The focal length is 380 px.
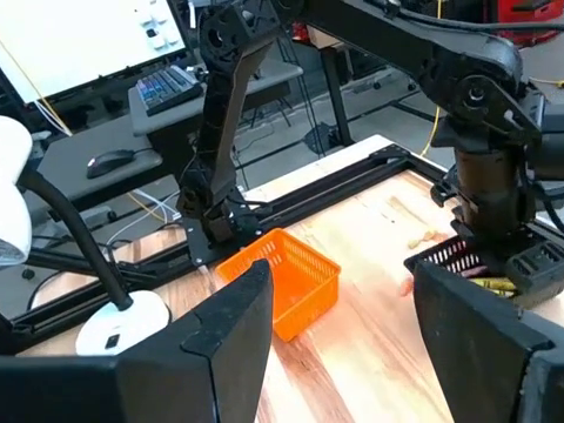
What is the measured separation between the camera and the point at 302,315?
46.6 cm

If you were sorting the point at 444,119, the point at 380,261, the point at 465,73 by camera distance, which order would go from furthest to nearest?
1. the point at 380,261
2. the point at 444,119
3. the point at 465,73

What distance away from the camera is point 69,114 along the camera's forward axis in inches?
117.36

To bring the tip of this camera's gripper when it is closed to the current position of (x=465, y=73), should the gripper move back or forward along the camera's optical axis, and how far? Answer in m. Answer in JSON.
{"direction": "forward", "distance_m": 0.188}

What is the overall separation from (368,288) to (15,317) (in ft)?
1.855

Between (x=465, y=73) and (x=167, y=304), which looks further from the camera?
(x=167, y=304)

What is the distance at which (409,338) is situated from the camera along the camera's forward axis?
0.423 meters

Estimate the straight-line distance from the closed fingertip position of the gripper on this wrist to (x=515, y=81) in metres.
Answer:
0.278

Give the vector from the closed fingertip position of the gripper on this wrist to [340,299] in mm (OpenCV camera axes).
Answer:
(59, 99, 397)

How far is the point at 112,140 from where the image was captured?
1.209 m

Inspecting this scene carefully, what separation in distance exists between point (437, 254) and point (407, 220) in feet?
0.505

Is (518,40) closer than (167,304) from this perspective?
No

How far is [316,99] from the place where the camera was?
3556mm

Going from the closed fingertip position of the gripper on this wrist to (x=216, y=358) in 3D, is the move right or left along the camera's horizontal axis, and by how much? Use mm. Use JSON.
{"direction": "left", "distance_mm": 30}

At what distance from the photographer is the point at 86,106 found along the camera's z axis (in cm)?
301.0

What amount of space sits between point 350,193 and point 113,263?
409 mm

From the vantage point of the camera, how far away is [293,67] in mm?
1022

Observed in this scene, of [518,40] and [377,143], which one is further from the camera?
[518,40]

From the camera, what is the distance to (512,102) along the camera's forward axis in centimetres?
28.9

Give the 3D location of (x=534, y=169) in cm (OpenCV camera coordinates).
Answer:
(21.9, -3.6, 31.1)

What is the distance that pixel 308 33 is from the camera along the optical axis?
239.1 centimetres

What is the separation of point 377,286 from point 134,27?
284.9cm

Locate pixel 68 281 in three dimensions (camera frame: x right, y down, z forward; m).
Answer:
(-0.392, 0.129, 0.735)

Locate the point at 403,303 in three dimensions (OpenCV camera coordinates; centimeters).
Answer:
(15.4, 11.6, 46.6)

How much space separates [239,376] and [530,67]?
3818mm

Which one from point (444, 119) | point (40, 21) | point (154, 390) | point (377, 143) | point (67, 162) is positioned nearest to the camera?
point (154, 390)

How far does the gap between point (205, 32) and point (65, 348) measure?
1.645 feet
